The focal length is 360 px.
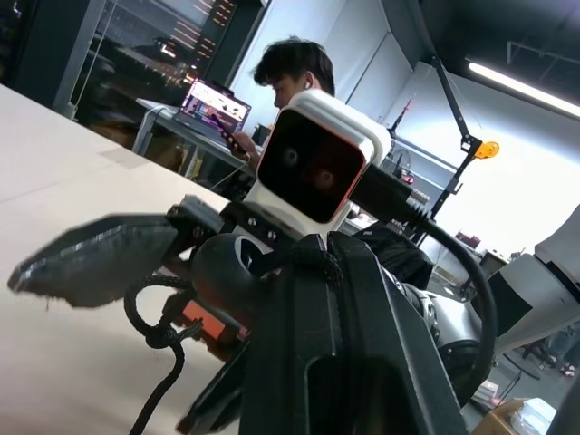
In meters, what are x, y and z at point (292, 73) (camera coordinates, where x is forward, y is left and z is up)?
(1.046, -0.011, 0.430)

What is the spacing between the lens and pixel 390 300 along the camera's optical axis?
0.221ft

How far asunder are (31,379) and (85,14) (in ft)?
4.432

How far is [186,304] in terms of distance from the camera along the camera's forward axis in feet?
0.502

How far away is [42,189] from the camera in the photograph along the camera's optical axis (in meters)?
0.384

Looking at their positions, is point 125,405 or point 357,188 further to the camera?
point 125,405

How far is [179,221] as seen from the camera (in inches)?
5.20

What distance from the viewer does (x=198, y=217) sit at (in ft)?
0.454

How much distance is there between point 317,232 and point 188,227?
0.054m

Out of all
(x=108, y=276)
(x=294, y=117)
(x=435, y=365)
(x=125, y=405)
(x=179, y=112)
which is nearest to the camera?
(x=435, y=365)

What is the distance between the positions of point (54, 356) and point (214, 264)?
0.621ft

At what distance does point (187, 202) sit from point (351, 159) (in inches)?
2.57

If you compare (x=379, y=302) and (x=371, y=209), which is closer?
(x=379, y=302)

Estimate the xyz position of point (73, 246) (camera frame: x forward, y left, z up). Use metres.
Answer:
(0.084, 0.051, -0.006)

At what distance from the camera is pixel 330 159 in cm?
13.6

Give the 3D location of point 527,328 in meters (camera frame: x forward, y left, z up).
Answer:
(0.268, -0.182, -0.083)

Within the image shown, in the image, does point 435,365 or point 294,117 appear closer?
point 435,365

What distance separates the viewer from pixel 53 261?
81 mm

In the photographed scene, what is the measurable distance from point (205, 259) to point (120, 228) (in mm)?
27

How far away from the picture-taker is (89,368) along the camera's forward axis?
0.219 meters

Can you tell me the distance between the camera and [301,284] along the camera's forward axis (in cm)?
7.4

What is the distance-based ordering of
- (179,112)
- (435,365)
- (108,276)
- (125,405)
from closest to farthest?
(435,365) → (108,276) → (125,405) → (179,112)

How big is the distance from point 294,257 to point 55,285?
5.6 cm
